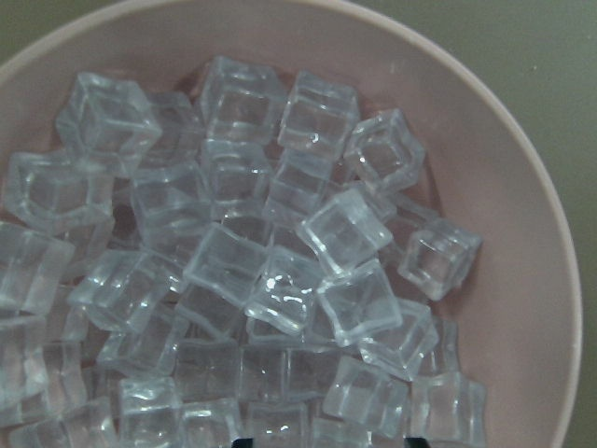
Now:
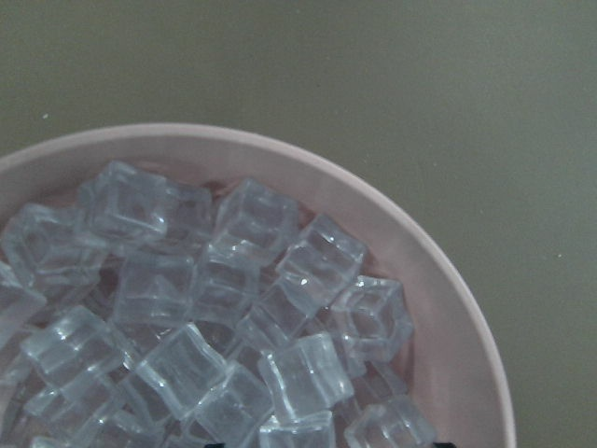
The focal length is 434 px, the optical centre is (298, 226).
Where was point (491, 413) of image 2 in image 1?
[524, 185]
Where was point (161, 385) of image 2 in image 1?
[215, 286]
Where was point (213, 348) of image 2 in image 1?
[249, 240]
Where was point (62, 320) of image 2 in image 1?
[94, 270]
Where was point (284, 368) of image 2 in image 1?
[320, 231]
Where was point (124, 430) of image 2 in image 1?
[198, 348]
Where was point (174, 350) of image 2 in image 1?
[214, 253]
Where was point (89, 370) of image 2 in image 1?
[142, 305]
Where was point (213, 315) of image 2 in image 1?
[236, 210]
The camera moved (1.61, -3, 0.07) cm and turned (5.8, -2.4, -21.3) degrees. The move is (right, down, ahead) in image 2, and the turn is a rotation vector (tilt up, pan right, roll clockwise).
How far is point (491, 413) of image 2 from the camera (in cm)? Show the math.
In image 1: (524, 185)
Lens distortion: small
With the camera's turn undone = (524, 185) rotated by (-5.8, 2.4, 21.3) degrees = (540, 318)
Disparity in y = 318 - 413 = -95 px
Pixels from centre = 318 - 226 = 92 px
Depth = (focal length * move down - pixels from centre * move ahead) / disparity = (434 * (-3) - 92 * 0.07) / (-95) = (-1302 - 6.44) / (-95) = -1308.44 / (-95) = 13.8 cm
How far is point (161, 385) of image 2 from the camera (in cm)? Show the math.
In image 1: (215, 286)
Lens distortion: small
With the camera's turn undone = (215, 286) rotated by (-5.8, 2.4, 21.3) degrees = (208, 298)
Disparity in y = 298 - 385 = -87 px
Pixels from centre = 298 - 226 = 72 px
Depth = (focal length * move down - pixels from centre * move ahead) / disparity = (434 * (-3) - 72 * 0.07) / (-87) = (-1302 - 5.04) / (-87) = -1307.04 / (-87) = 15.0 cm
